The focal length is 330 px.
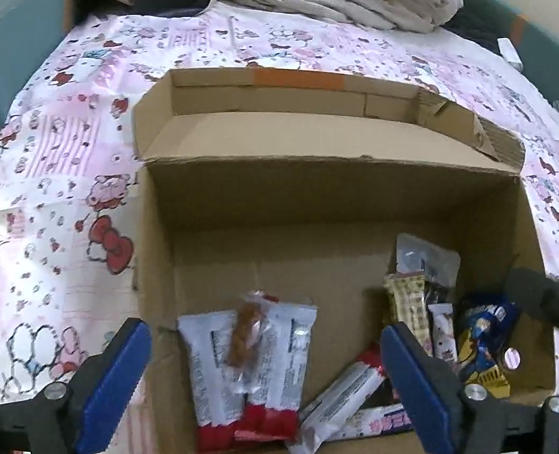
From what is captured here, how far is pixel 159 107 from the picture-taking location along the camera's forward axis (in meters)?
0.229

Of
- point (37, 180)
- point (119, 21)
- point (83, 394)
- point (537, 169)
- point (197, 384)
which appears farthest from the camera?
point (119, 21)

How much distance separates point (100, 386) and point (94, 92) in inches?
16.48

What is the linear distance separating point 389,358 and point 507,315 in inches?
7.35

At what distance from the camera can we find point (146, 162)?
0.156 metres

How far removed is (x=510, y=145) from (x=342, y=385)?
0.243m

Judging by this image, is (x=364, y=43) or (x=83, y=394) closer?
(x=83, y=394)

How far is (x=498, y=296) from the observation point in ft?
0.756

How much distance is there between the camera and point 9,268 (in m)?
0.238

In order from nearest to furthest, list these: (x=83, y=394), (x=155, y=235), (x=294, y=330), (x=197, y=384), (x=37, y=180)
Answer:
(x=83, y=394), (x=155, y=235), (x=197, y=384), (x=294, y=330), (x=37, y=180)

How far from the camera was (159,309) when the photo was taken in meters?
0.169

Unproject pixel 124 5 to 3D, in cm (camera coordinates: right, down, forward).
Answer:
(-36.8, -54.7, 59.6)

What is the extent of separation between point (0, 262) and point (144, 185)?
23.7cm

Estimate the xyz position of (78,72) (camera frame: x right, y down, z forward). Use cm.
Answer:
(-31.6, -25.0, 40.6)

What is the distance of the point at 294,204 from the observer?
22.9 cm

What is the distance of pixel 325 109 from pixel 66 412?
1.135 ft

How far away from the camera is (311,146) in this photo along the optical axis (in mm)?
192

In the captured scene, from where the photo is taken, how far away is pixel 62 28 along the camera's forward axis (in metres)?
0.500

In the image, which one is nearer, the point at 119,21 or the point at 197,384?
the point at 197,384

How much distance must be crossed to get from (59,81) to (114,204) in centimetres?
28.9

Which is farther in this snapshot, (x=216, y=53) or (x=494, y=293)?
(x=216, y=53)

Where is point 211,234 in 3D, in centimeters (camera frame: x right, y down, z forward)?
(-5.3, 0.6, 25.2)

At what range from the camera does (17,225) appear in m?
0.263
